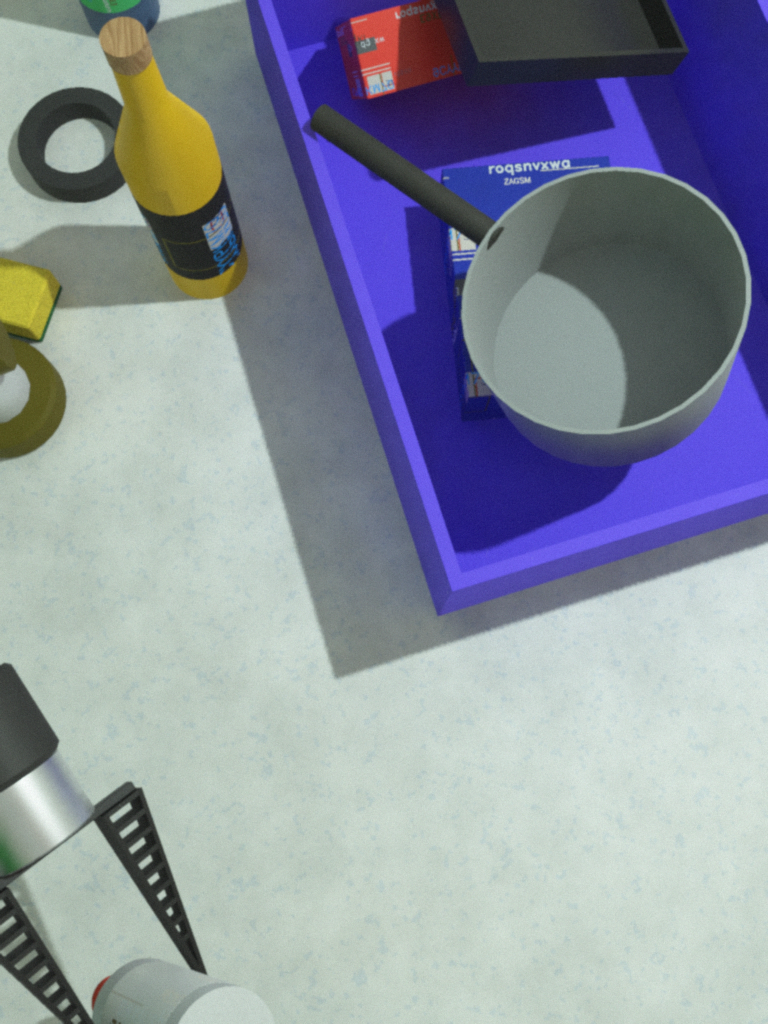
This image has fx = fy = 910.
real distance the pot located at (590, 301) to the bottle located at (173, 170): 34.9 cm
viewer distance to the pot located at (590, 301): 76.4 cm
straight-line distance point (219, 426) to point (556, 243): 33.9 cm
depth at the bottle located at (173, 170): 67.9 cm
nearest to cam (point (654, 897)|point (643, 122)): point (654, 897)
